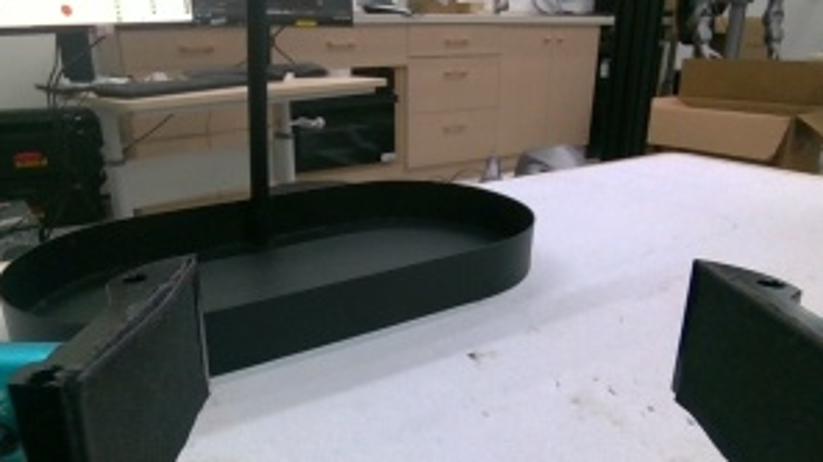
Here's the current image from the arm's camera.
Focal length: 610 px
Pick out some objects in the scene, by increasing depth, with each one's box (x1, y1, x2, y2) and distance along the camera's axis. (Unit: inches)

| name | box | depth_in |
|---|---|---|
| wooden cabinet | [97, 28, 245, 78] | 91.4 |
| wooden cabinet | [275, 25, 406, 70] | 112.2 |
| wooden cabinet | [406, 25, 500, 170] | 125.9 |
| wooden cabinet | [498, 25, 598, 156] | 139.2 |
| cardboard box | [709, 17, 767, 61] | 139.5 |

